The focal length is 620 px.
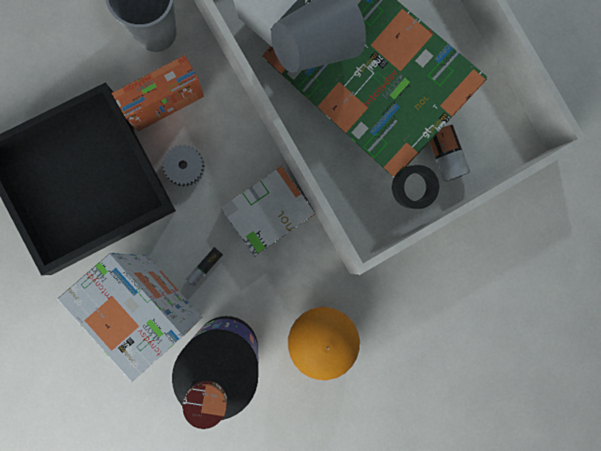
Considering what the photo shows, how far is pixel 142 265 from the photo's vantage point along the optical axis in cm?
64.1

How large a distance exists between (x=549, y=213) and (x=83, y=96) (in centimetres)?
57.4

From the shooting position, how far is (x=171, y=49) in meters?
0.747

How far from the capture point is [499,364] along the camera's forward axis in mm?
751

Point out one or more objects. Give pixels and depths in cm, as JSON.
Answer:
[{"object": "book", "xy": [390, 85], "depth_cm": 70.0}, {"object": "box", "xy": [268, 210], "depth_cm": 71.5}, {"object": "bottle", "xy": [217, 372], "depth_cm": 48.5}]

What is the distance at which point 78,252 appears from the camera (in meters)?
0.689

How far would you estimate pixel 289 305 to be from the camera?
73.8 cm

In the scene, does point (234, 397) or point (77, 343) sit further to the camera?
point (77, 343)

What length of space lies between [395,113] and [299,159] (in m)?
0.125

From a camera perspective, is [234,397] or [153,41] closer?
[234,397]

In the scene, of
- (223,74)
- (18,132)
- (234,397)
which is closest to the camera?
(234,397)

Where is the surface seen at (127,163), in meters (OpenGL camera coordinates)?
(-0.205, 0.073, -0.732)

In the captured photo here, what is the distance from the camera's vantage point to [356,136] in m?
0.711

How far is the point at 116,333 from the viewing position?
54.0 cm

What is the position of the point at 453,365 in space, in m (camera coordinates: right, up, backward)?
(0.184, -0.168, -0.747)

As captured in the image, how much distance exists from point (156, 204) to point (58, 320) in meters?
0.175

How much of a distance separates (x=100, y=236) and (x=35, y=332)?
13.2 centimetres

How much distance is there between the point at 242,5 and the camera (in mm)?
669
